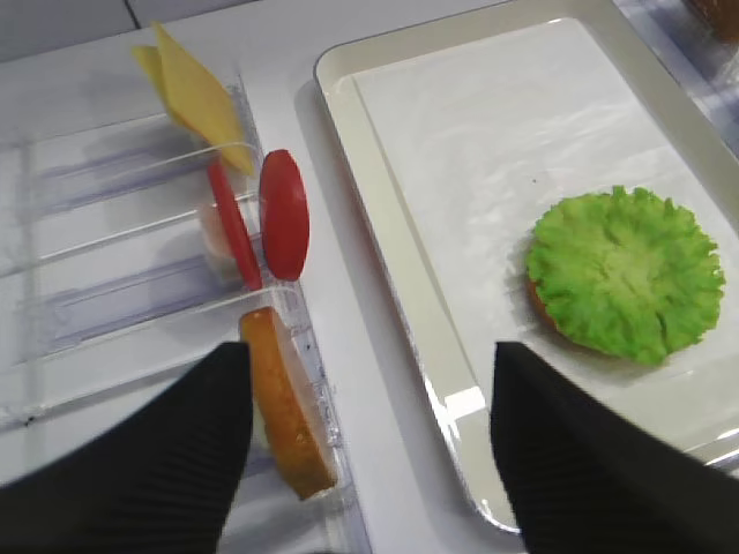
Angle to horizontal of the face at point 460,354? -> 0 degrees
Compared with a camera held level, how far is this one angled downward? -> 64 degrees
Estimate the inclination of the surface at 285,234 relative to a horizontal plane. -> 55 degrees
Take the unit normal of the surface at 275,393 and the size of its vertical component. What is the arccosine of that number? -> 10 degrees
